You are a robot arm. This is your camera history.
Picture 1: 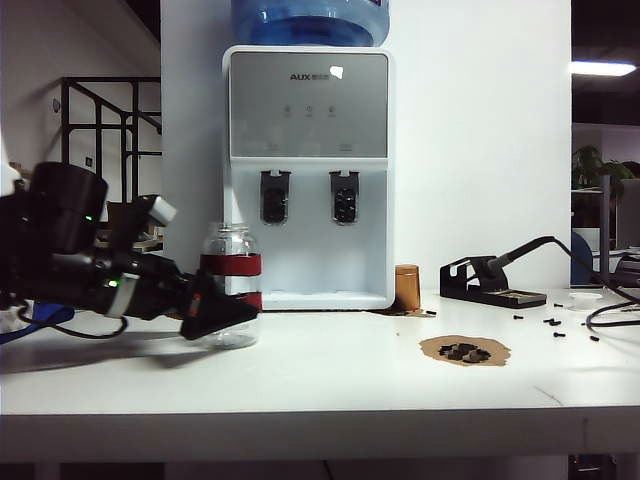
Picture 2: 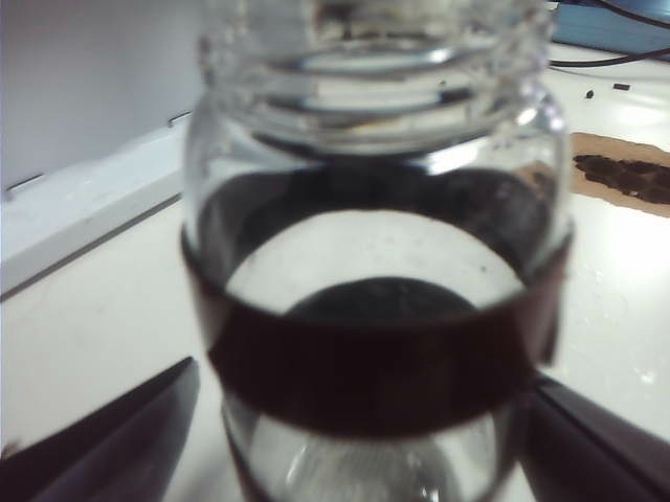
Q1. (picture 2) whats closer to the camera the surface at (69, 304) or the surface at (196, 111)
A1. The surface at (69, 304).

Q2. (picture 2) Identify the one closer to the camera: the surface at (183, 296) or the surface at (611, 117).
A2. The surface at (183, 296).

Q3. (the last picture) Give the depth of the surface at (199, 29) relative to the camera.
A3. Around 296 millimetres.

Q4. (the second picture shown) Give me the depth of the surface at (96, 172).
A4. Around 276 millimetres.

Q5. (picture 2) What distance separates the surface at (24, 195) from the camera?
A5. Around 248 millimetres.

